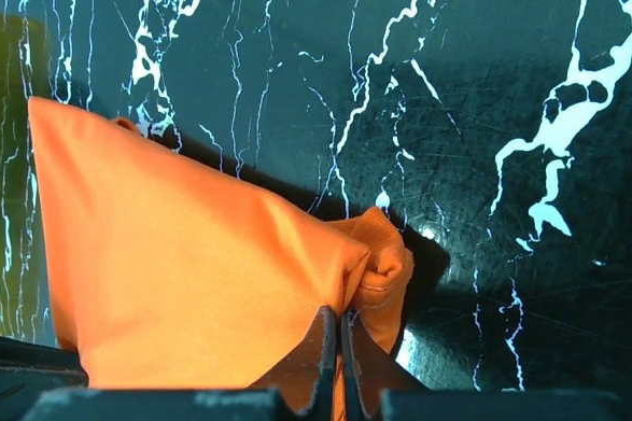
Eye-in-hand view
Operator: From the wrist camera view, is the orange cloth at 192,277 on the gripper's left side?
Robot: yep
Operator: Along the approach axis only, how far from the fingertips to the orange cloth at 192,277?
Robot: Something like 3.8 centimetres.
